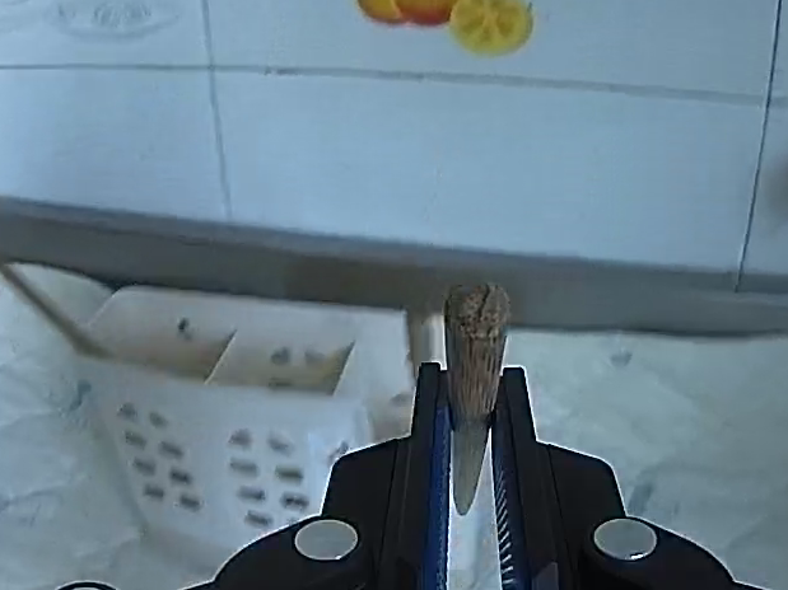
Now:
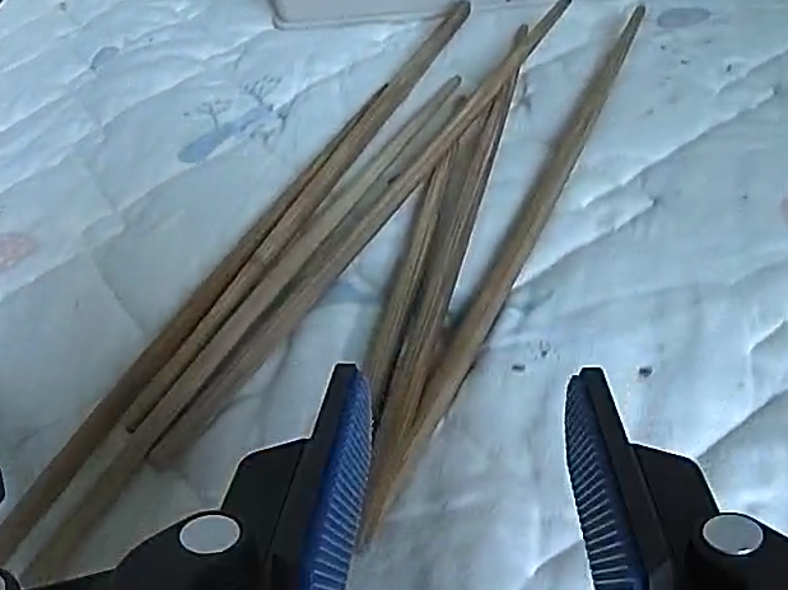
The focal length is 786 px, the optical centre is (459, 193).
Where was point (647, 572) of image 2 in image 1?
on the gripper
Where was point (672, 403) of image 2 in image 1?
out of view
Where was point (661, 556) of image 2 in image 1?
on the gripper
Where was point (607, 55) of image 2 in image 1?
out of view
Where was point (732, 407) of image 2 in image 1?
out of view
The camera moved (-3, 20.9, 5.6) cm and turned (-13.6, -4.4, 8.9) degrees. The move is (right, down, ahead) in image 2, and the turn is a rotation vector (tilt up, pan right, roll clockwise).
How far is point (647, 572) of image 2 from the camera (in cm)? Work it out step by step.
Match in image 1: it moves with the camera, so can't triangulate
Depth by eye: about 7.5 cm
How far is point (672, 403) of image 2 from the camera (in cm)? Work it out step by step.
Match in image 1: out of view, so can't triangulate
Depth by eye: about 18.0 cm
